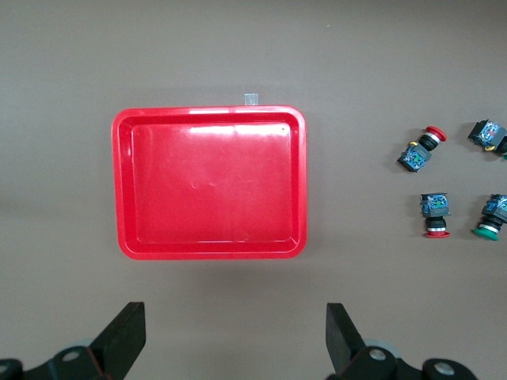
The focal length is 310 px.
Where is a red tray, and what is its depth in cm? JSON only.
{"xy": [210, 183], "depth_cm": 55.4}
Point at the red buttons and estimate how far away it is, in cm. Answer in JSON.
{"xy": [421, 151], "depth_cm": 52.0}
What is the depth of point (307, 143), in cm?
54.5
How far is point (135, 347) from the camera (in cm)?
14.0
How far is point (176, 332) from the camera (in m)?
0.58
